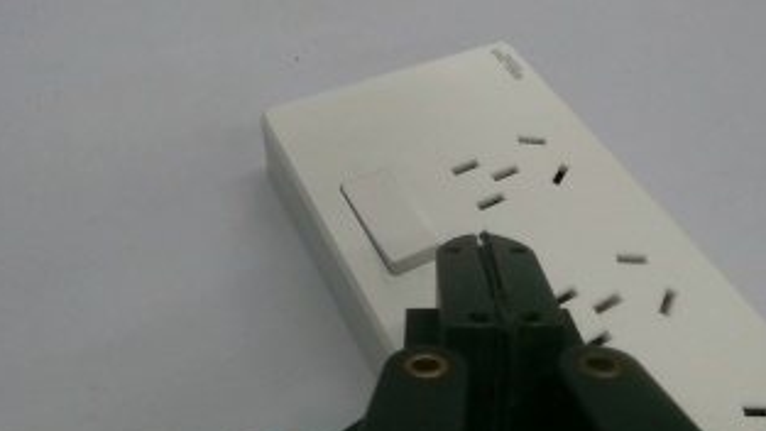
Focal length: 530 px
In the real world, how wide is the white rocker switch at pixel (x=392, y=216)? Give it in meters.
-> 0.014m.
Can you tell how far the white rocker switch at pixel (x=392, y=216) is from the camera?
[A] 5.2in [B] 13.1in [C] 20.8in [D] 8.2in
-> A
